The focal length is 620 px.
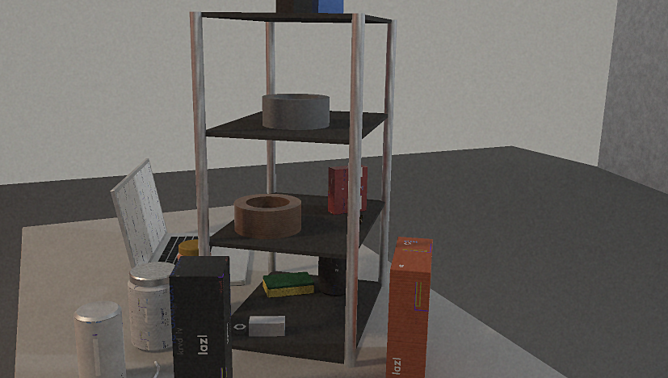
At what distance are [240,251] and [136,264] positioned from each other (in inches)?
10.55

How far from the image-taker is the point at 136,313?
1.01 meters

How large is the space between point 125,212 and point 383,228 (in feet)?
1.75

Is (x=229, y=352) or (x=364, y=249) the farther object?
(x=364, y=249)

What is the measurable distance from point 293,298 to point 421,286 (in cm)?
42.4

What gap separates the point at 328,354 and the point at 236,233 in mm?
254

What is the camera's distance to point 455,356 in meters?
1.03

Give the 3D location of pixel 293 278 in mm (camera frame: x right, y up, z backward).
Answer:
(-83, -183, -1269)

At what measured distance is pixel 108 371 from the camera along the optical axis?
0.90 m

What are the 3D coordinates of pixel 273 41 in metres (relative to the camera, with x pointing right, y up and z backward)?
(-0.122, 0.298, -1.249)

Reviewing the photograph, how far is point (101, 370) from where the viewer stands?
89.7 centimetres

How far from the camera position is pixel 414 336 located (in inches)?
34.99

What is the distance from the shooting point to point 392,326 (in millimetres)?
891

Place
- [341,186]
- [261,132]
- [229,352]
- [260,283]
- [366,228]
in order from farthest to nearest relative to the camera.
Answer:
[260,283], [341,186], [366,228], [261,132], [229,352]

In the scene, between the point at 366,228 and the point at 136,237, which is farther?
the point at 136,237

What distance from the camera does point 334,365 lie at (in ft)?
3.28

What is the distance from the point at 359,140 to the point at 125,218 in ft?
1.99

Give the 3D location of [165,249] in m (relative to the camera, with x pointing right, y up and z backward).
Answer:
(-0.401, -0.145, -1.476)

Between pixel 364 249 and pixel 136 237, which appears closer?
pixel 136 237

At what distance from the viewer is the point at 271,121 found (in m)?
1.01

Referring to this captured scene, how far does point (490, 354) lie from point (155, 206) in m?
0.89

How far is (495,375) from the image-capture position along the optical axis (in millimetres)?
978

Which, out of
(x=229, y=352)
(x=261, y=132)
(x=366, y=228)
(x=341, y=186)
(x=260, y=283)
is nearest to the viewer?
(x=229, y=352)
